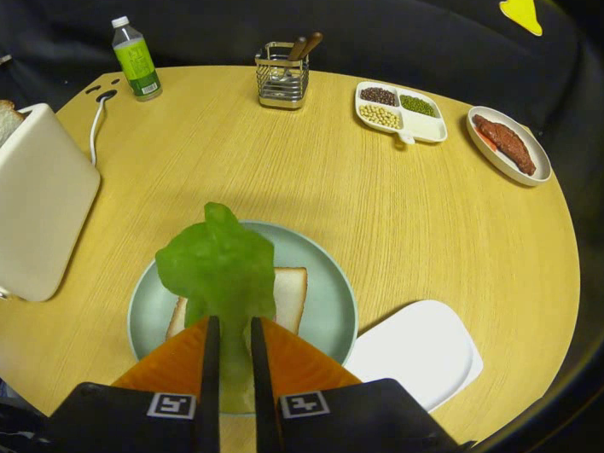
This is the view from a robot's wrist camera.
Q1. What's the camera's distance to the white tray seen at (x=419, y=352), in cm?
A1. 22.7cm

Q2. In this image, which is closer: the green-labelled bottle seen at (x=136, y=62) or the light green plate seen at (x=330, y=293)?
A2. The light green plate

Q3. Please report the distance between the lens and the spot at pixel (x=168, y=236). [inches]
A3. 11.2in

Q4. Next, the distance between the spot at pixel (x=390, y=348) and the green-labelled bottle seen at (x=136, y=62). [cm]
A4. 62.4cm

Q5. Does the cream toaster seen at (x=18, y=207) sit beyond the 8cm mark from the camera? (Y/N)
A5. Y

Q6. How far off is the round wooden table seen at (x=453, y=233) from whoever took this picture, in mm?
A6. 315mm

